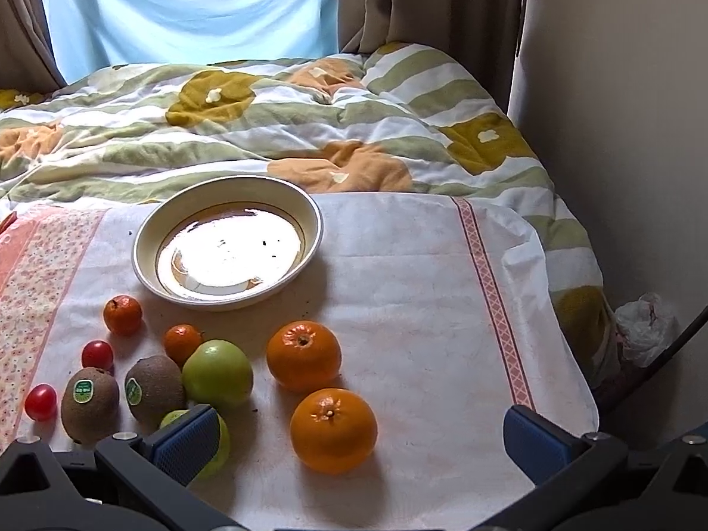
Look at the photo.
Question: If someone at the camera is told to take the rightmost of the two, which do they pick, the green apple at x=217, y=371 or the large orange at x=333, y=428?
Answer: The large orange.

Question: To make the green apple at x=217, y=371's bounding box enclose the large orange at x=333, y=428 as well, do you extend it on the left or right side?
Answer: Right.

